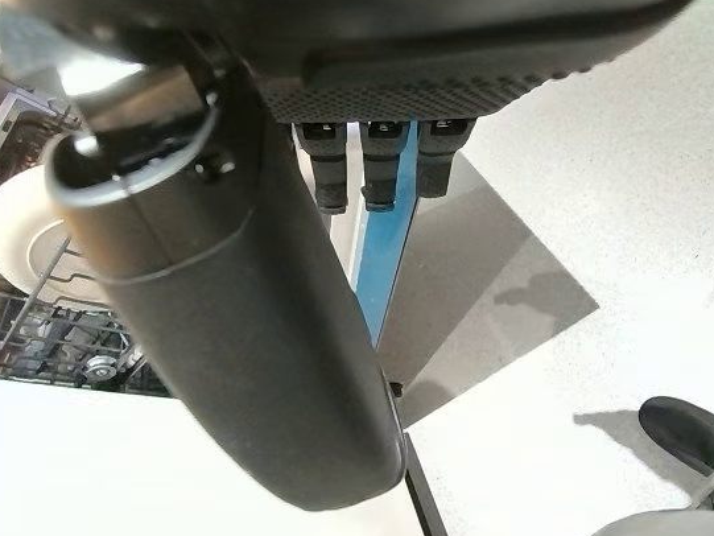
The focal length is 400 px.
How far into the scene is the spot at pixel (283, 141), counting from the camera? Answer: roughly 6.1 centimetres
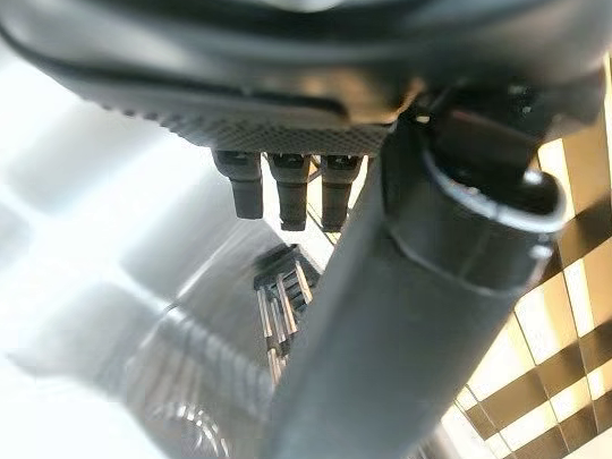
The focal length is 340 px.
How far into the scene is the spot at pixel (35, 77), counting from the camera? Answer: roughly 38.6 centimetres
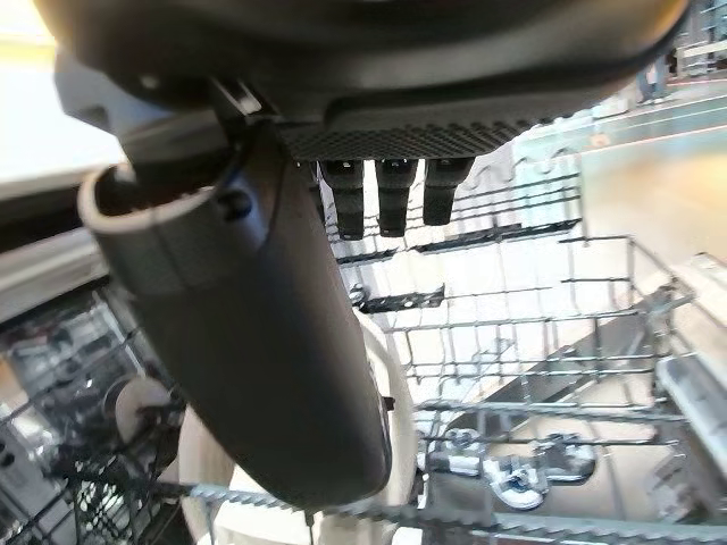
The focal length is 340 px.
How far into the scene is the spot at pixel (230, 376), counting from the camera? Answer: roughly 6.3 centimetres
